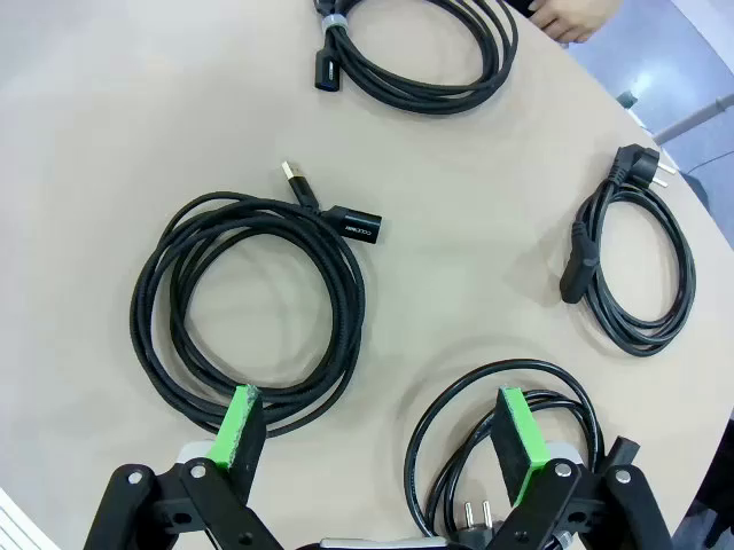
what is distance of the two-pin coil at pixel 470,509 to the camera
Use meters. 0.251 meters.
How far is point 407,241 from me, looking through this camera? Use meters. 0.267 meters.
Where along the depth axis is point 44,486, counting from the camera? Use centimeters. 20.1 centimeters.
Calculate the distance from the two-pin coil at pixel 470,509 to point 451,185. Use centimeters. 22.6 centimeters.
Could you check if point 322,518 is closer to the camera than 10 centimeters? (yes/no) No.
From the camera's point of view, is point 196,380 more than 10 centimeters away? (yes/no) Yes.
